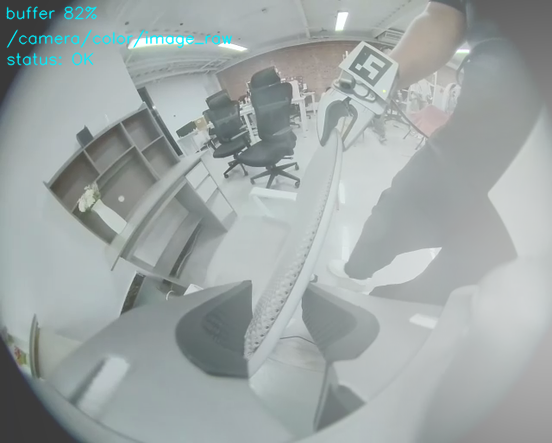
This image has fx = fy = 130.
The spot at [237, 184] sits 5.9 feet from the camera.
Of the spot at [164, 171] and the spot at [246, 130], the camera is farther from the spot at [246, 130].
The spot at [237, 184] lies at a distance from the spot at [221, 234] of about 2.8 feet.
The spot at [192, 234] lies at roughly 4.3 feet from the camera.
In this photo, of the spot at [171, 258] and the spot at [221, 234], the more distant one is the spot at [221, 234].
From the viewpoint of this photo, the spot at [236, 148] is 5.2 feet away.
